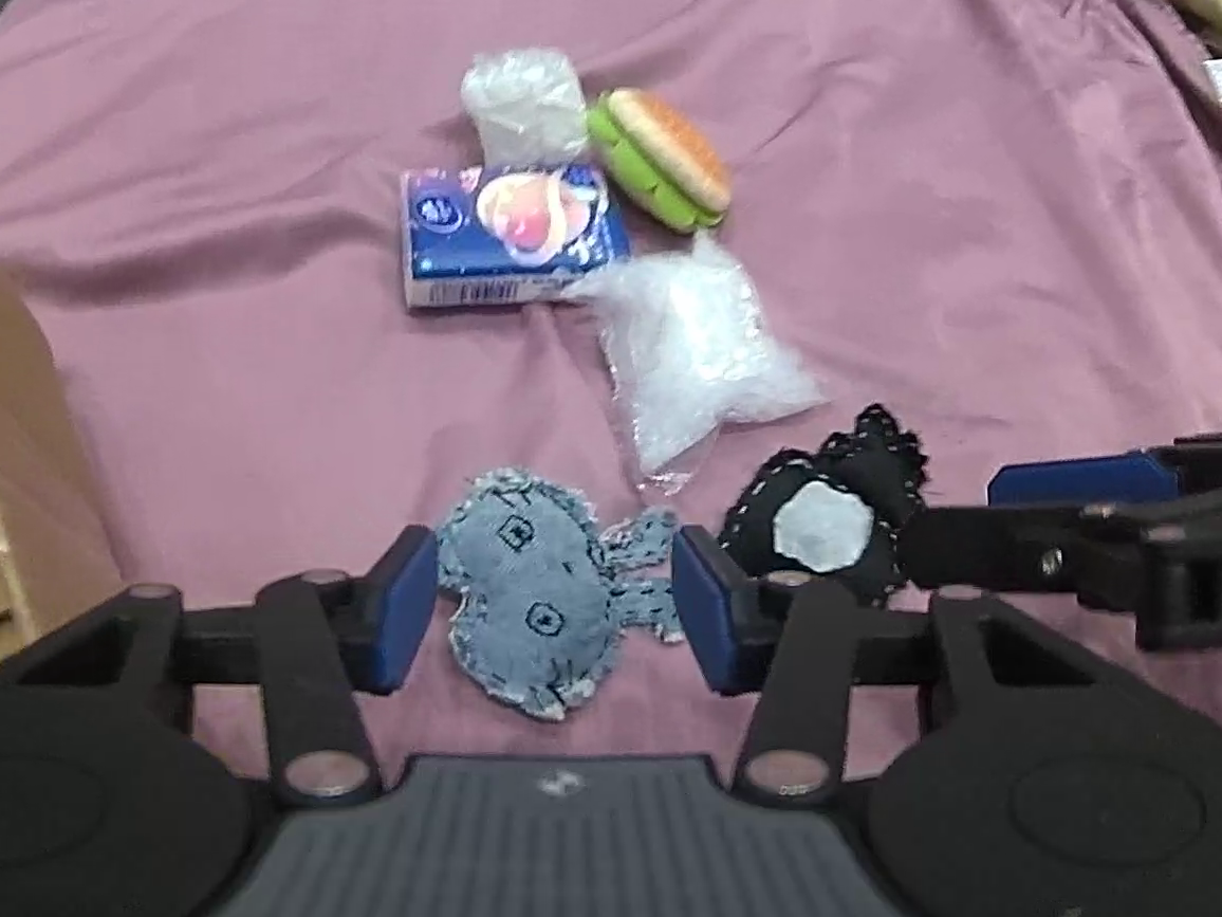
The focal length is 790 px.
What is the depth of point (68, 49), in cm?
30.7
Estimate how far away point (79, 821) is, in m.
0.05
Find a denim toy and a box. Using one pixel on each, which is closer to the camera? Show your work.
Denim toy: pixel (552, 593), depth ~ 19.7 cm
Box: pixel (487, 235), depth ~ 25.6 cm
Compare the depths: 19.7 < 25.6
Closer: denim toy
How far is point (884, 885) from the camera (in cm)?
4.5
